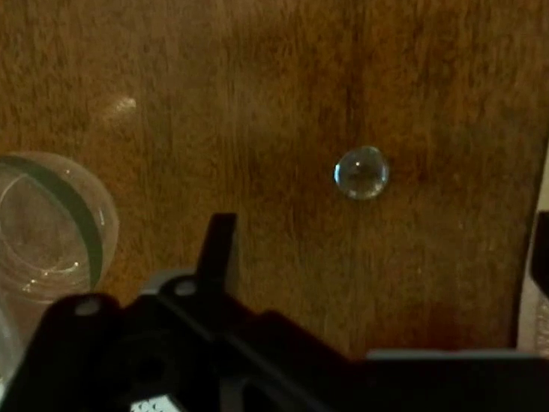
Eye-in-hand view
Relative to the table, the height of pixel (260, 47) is 0 in.
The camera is 8 in above the table.
